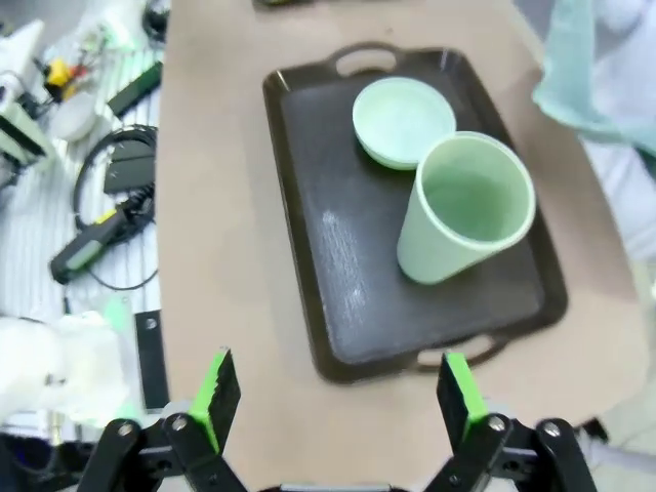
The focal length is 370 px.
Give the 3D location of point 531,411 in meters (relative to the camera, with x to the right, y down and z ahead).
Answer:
(0.217, 0.172, 0.342)

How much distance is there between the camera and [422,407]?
0.351 metres

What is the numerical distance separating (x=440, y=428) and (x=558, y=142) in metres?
0.401

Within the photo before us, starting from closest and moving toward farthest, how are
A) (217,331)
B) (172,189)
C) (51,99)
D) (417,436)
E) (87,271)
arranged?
(417,436), (217,331), (172,189), (87,271), (51,99)

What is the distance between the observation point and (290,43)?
19.32 inches

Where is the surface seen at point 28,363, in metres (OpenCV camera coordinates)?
(-0.326, 0.117, 0.290)

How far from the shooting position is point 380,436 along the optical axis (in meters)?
0.344

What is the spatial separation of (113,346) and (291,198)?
1.171ft

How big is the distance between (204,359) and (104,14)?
80.3 cm

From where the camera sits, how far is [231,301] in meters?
0.388

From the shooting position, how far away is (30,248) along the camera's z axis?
56.8cm

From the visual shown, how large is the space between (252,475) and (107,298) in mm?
381

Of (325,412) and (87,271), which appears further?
(87,271)

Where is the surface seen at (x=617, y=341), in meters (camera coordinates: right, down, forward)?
(0.353, 0.109, 0.357)

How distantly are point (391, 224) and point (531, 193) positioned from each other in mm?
184

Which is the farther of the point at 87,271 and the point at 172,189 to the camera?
the point at 87,271

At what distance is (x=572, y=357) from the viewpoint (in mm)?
356

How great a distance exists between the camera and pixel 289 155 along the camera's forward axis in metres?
0.424

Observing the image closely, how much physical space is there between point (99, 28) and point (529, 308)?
1.000 metres

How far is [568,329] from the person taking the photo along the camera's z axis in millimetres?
366

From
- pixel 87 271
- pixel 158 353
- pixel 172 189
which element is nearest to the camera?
pixel 172 189

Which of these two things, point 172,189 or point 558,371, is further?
point 172,189

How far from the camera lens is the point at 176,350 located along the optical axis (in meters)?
0.373
